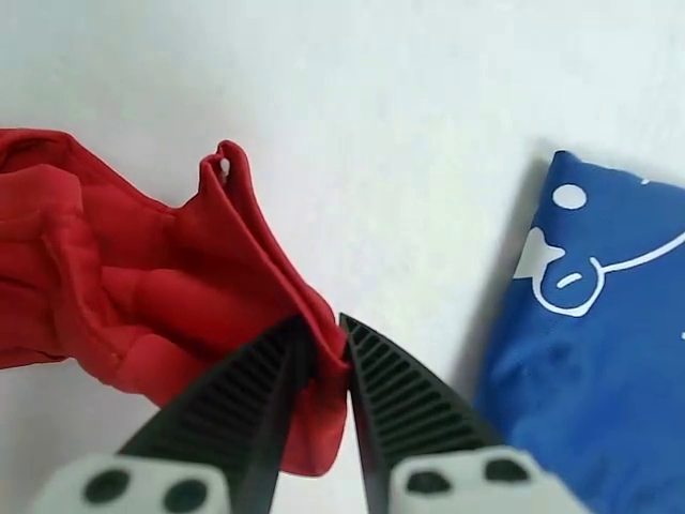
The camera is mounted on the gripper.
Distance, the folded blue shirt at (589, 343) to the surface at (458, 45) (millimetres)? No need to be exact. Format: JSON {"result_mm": 130}
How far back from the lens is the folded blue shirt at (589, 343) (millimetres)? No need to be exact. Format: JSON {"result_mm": 193}
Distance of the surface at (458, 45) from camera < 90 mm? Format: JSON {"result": false}
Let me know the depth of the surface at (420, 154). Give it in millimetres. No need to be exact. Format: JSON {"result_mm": 203}
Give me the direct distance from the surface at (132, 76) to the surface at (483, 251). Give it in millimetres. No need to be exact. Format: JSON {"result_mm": 163}
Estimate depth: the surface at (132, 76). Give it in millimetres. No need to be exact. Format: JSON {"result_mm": 197}
